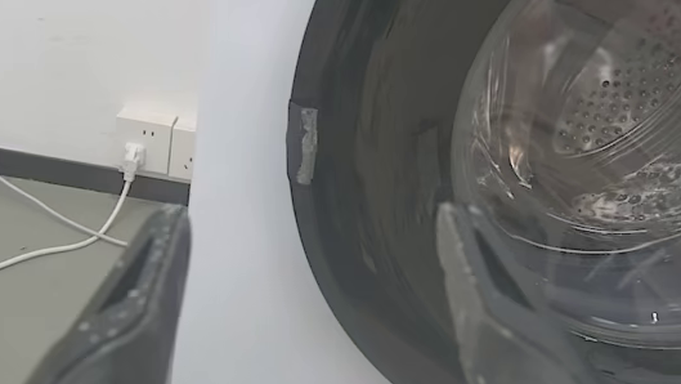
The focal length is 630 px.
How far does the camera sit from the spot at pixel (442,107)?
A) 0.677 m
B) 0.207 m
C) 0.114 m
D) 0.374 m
D
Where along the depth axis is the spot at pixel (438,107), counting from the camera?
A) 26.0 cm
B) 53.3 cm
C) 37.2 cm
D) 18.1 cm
C
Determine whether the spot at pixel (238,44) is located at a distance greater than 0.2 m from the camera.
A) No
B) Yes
B
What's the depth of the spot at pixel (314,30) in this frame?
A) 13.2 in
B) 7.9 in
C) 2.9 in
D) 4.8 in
A
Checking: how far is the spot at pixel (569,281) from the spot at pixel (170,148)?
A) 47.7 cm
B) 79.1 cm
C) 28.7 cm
B
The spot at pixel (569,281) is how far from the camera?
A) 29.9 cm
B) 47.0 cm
B
